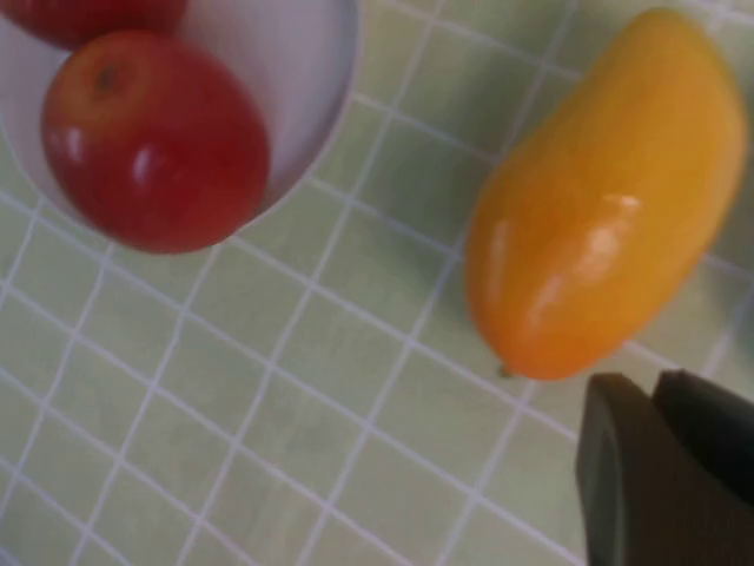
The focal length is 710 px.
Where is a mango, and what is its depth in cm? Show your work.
Pixel: (606, 201)
Endpoints: (486, 341), (730, 73)
Span in pixels = √((730 - 486)² + (341 - 73)²) = 362 px
Actual span ≈ 10.6 cm
Depth = focal length · actual span / span in pixels = 710 · 10.6 / 362 = 20.8 cm
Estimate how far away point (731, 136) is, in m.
0.208
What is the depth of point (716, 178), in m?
0.207
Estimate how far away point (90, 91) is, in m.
0.254
